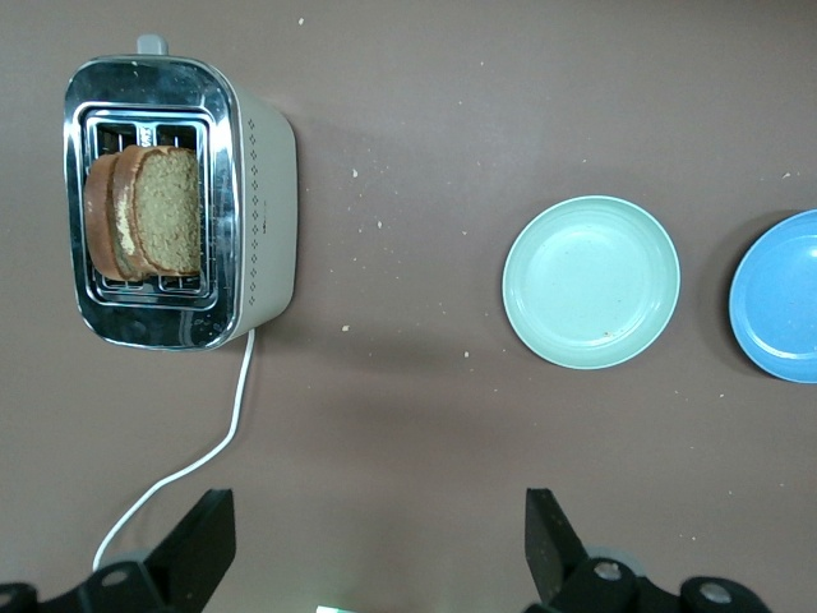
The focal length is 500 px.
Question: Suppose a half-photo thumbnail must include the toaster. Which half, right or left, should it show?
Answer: Left

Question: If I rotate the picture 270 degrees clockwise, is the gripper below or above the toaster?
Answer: Above

